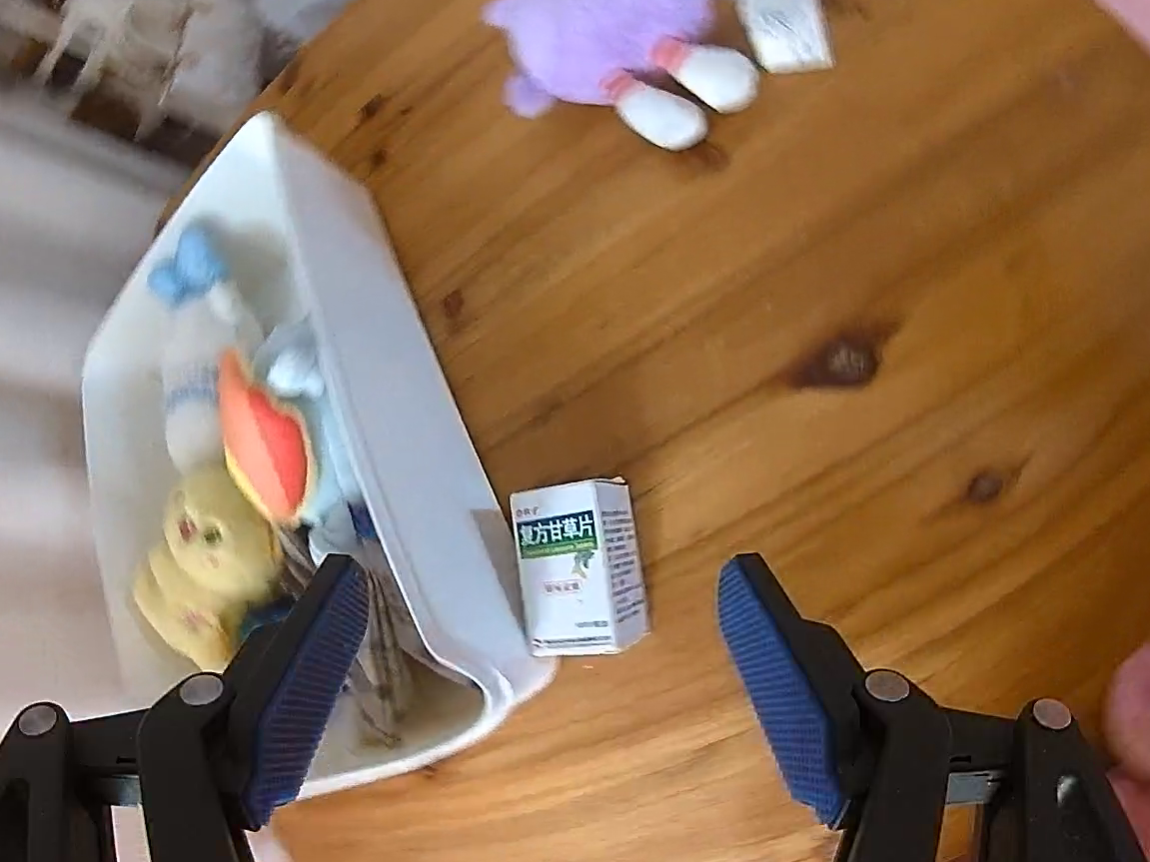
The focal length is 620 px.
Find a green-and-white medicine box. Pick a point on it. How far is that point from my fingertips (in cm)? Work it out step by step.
Where the fingertips would meet: pixel (534, 565), depth: about 13.1 cm
Green-and-white medicine box: pixel (581, 567), depth: about 21.8 cm
Forward = object depth - fingertip depth = 21.8 - 13.1 = 8.7 cm
Right of the fingertips: about 1.7 cm
Down from the fingertips: about 2.4 cm
Total distance = sqrt(forward^2 + right^2 + down^2) = sqrt(8.7^2 + 1.7^2 + 2.4^2) = 9.2 cm
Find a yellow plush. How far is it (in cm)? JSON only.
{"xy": [202, 562], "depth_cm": 26.9}
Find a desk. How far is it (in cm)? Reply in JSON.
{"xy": [886, 298], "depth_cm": 21.4}
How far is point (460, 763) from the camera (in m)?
0.277
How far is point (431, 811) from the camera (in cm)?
27.9
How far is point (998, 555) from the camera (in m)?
0.177
